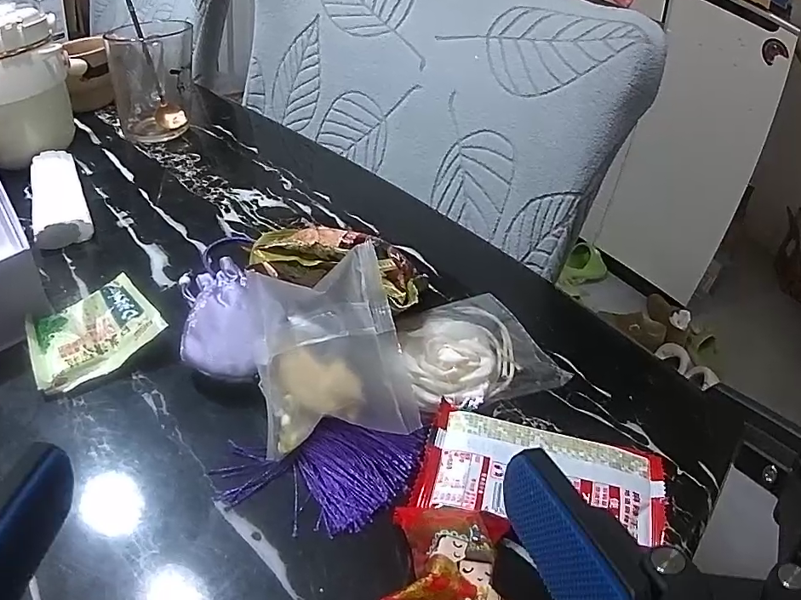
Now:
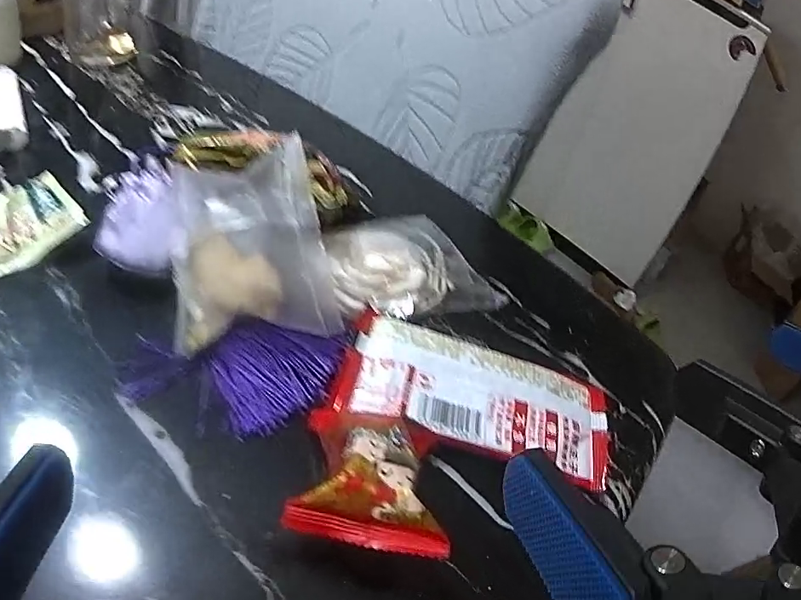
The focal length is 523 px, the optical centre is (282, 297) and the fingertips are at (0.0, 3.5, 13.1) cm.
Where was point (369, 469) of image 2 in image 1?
[453, 568]
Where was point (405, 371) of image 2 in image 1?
[480, 462]
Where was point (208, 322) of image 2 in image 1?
[295, 428]
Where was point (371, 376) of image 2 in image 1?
[449, 469]
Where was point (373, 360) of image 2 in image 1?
[450, 453]
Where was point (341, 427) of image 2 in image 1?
[424, 523]
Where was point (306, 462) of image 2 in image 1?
[393, 555]
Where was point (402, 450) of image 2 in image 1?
[480, 546]
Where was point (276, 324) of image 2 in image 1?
[359, 425]
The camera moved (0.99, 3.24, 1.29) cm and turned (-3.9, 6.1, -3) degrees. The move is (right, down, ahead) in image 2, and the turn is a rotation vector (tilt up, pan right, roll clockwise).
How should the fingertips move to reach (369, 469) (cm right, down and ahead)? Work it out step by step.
Same point in image 1: (453, 568)
Lens distortion: too large to triangulate
Depth ≈ 15.6 cm
Right of the camera ≈ 2.7 cm
Down from the camera ≈ 5.4 cm
From the fingertips = (right, down, depth) - fingertips = (2.7, 5.4, 15.6) - (0.0, 3.5, 13.1) = (2.7, 1.9, 2.5) cm
Would the fingertips close on that exact spot? no
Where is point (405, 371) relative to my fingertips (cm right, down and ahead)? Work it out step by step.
Same point in image 1: (480, 462)
Lens distortion: too large to triangulate
Depth ≈ 21.6 cm
Right of the camera ≈ 5.2 cm
Down from the camera ≈ 3.2 cm
From the fingertips = (right, down, depth) - fingertips = (5.2, 3.2, 21.6) - (0.0, 3.5, 13.1) = (5.2, -0.3, 8.5) cm
Would the fingertips close on that exact spot? no
